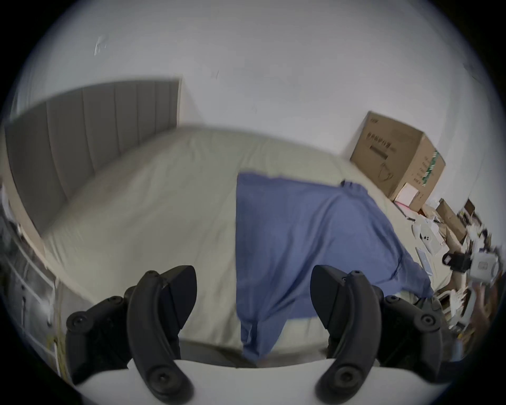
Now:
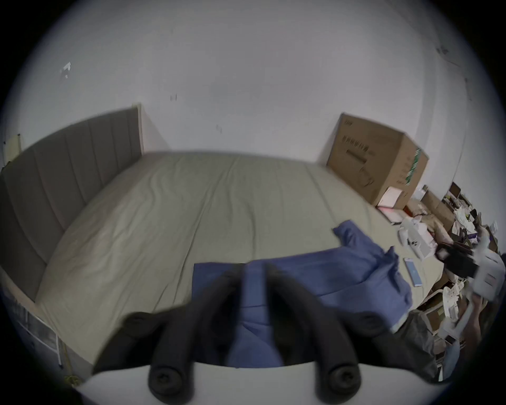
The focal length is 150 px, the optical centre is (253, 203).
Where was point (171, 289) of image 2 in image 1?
[208, 218]
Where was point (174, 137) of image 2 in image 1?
[210, 113]
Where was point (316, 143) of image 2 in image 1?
[342, 137]
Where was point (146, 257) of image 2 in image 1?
[185, 192]
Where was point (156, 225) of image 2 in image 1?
[197, 171]
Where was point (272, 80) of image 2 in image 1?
[306, 73]
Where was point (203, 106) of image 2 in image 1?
[241, 88]
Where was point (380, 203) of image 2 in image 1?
[397, 199]
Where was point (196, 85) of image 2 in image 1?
[237, 69]
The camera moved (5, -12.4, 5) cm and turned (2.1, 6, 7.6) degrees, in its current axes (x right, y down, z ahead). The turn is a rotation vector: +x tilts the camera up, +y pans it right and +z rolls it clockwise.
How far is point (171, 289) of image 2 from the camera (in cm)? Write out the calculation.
Same point in image 1: (208, 218)
Lens distortion: too large to triangulate
Depth ≈ 25.1 cm
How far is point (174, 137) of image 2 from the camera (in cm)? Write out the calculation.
Same point in image 1: (210, 113)
Lens distortion: too large to triangulate
Depth ≈ 90.8 cm
